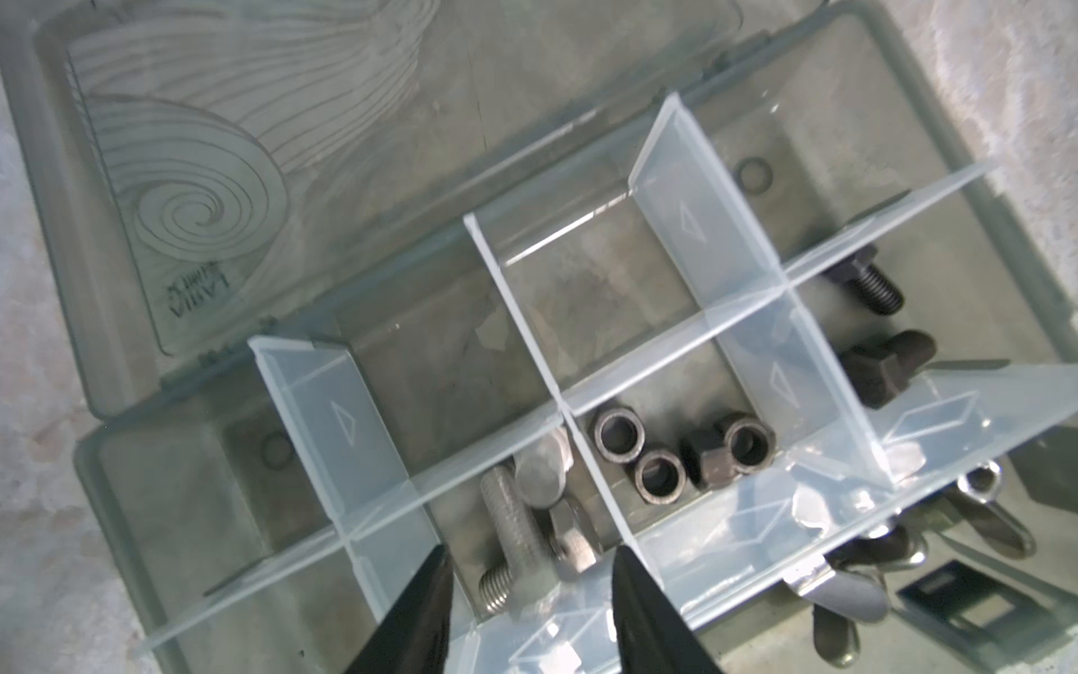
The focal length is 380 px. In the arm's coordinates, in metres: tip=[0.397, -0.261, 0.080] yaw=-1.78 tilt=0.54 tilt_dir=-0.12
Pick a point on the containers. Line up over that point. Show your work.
Containers: at (583, 279)
Spot straight below the gripper: (535, 490)
Offset right in the picture ≈ 0.022 m
Offset up in the picture ≈ 0.081 m
Picture right, in the arm's axes = (cos(yaw), sin(yaw)) = (cos(-1.78), sin(-1.78)) = (-0.208, -0.978)
Picture up, in the arm's axes = (-sin(yaw), cos(yaw)) = (0.978, -0.208)
Move = offset right × picture right + offset up × picture up = 0.022 × (-0.208, -0.978) + 0.081 × (0.978, -0.208) = (0.075, -0.038) m
Goal = tip + move = (0.397, -0.261) + (0.075, -0.038) = (0.472, -0.299) m
Length of the move = √(0.075² + (-0.038)²) = 0.084 m
Lined up to begin with (within 0.02 m)? 0.084 ≥ 0.02, so no
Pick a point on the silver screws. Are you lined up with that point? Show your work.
Silver screws: at (512, 536)
Spot straight below the gripper: (535, 490)
Offset right in the picture ≈ -0.010 m
Offset up in the picture ≈ -0.020 m
Picture right, in the arm's axes = (cos(yaw), sin(yaw)) = (cos(-1.78), sin(-1.78)) = (-0.208, -0.978)
Picture up, in the arm's axes = (-sin(yaw), cos(yaw)) = (0.978, -0.208)
Move = offset right × picture right + offset up × picture up = -0.010 × (-0.208, -0.978) + (-0.020) × (0.978, -0.208) = (-0.017, 0.014) m
Goal = tip + move = (0.397, -0.261) + (-0.017, 0.014) = (0.380, -0.247) m
Length of the move = √((-0.017)² + 0.014²) = 0.022 m
Lined up (within 0.02 m)? 0.022 ≥ 0.02, so no
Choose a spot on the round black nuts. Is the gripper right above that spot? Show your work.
Round black nuts: at (659, 462)
Spot straight below the gripper: (535, 490)
Offset right in the picture ≈ 0.052 m
Offset up in the picture ≈ 0.009 m
Picture right, in the arm's axes = (cos(yaw), sin(yaw)) = (cos(-1.78), sin(-1.78)) = (-0.208, -0.978)
Picture up, in the arm's axes = (-sin(yaw), cos(yaw)) = (0.978, -0.208)
Move = offset right × picture right + offset up × picture up = 0.052 × (-0.208, -0.978) + 0.009 × (0.978, -0.208) = (-0.002, -0.053) m
Goal = tip + move = (0.397, -0.261) + (-0.002, -0.053) = (0.395, -0.314) m
Length of the move = √((-0.002)² + (-0.053)²) = 0.053 m
Lined up (within 0.02 m)? 0.053 ≥ 0.02, so no
